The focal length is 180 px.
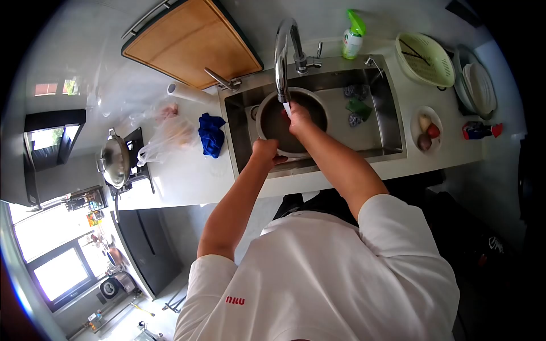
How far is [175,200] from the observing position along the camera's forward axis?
864mm

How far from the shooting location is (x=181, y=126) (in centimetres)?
64.6

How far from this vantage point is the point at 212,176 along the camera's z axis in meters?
0.76

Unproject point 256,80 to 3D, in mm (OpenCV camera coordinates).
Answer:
(-40, -427, 670)

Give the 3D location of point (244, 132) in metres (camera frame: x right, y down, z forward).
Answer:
(-0.112, -0.242, 0.899)

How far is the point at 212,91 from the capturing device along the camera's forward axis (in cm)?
67.6

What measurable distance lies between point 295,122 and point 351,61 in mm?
424

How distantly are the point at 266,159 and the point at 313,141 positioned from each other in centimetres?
13.0

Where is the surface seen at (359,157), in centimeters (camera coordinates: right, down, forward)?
(21.1, -4.8, 35.0)

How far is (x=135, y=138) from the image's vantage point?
86.0 centimetres

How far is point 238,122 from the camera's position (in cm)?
91.4

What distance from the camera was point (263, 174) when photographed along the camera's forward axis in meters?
0.45

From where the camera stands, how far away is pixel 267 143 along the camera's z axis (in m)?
0.48

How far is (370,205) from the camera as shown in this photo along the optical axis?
259mm
